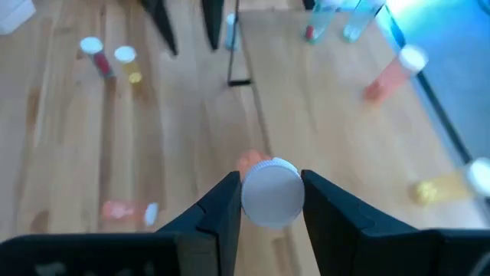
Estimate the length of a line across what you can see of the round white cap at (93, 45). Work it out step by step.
Real size: about 3.1 cm
Edges: (80, 45), (102, 45)
Size in pixels = 102 - 80 = 22 px
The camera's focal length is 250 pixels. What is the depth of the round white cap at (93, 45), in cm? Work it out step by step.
Distance = focal length * real size / size in pixels = 250 * 3.1 / 22 = 35.2 cm
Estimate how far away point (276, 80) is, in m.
0.273
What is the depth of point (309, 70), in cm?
28.9
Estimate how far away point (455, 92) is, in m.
1.753
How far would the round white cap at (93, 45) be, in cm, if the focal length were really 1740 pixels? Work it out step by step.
Distance = focal length * real size / size in pixels = 1740 * 3.1 / 22 = 245.2 cm
